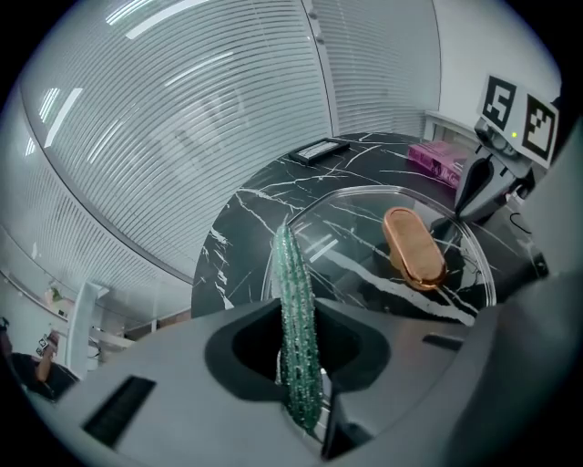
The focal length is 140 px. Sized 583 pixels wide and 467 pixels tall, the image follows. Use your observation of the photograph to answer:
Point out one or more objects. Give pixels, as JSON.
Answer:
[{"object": "glass pot lid", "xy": [360, 273]}]

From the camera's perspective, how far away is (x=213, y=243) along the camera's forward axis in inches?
9.77

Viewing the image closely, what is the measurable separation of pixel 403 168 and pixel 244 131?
0.48 meters

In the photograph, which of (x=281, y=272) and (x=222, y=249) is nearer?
(x=281, y=272)

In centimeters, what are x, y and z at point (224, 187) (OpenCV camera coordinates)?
(-26.4, -18.1, 49.7)

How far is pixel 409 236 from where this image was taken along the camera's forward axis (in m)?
0.09

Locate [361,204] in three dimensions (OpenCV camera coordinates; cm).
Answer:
(11.3, -4.5, 20.4)

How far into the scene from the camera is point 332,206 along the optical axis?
0.22 meters

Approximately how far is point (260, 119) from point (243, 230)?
0.40m

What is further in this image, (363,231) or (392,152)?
(392,152)

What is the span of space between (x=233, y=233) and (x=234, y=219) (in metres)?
0.04

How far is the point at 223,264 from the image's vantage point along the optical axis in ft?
0.69

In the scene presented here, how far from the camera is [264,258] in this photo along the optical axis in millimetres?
194

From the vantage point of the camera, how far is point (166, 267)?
0.61 meters

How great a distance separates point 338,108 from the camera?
422 mm

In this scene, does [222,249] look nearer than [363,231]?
No

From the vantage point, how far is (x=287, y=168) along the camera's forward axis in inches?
13.94

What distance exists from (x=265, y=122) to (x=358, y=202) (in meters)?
0.43
